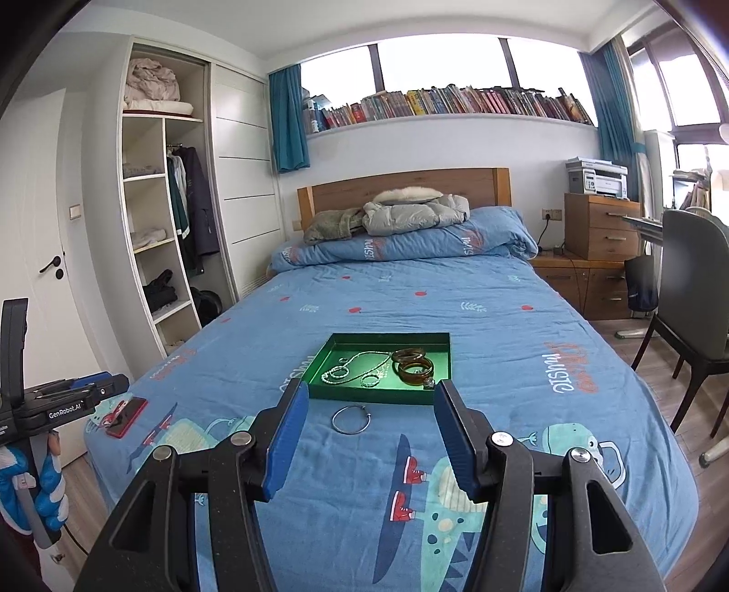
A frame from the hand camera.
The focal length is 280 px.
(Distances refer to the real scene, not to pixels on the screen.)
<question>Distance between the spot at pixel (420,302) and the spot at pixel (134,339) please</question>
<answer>149.0 centimeters</answer>
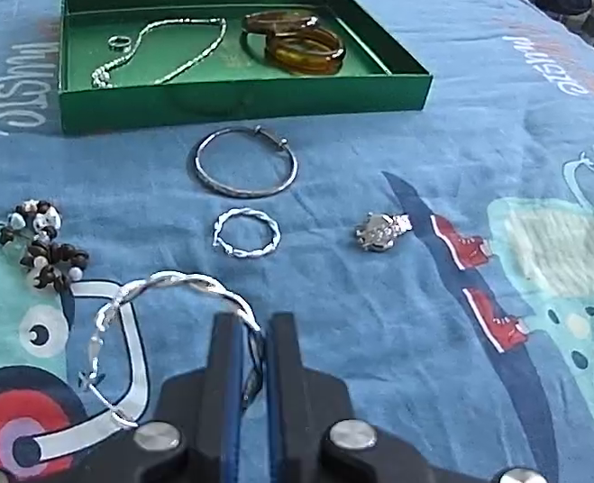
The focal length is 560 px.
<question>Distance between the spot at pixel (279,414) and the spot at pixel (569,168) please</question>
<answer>44.0 centimeters</answer>
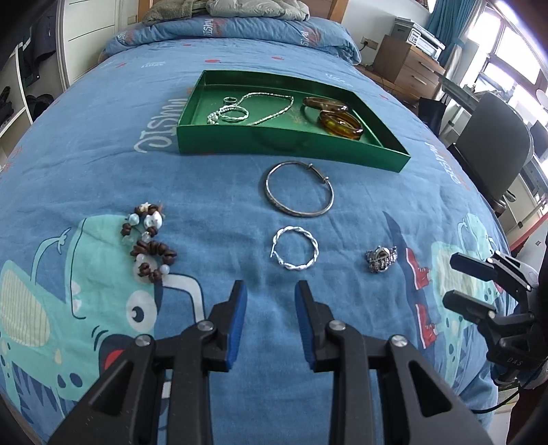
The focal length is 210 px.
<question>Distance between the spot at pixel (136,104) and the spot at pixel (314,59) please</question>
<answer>78.4 centimeters</answer>
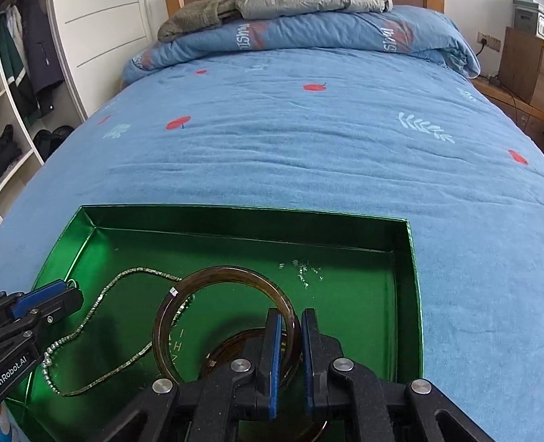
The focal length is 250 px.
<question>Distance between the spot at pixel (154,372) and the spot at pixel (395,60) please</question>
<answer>95.2 centimeters</answer>
